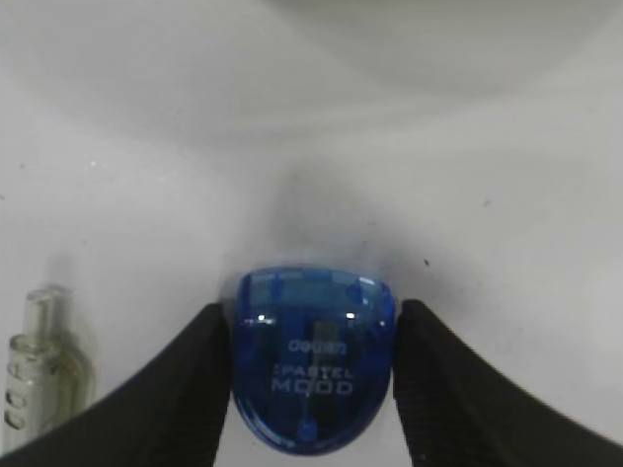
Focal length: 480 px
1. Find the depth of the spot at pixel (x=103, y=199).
11.7 centimeters
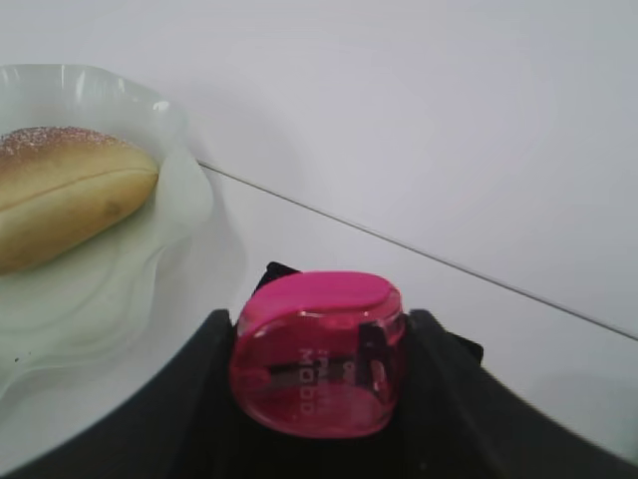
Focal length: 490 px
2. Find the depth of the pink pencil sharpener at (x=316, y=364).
10.8 centimeters
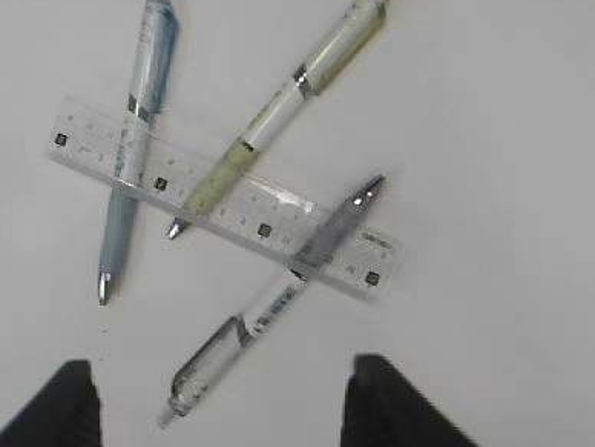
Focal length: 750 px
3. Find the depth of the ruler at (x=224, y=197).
33.0 centimeters
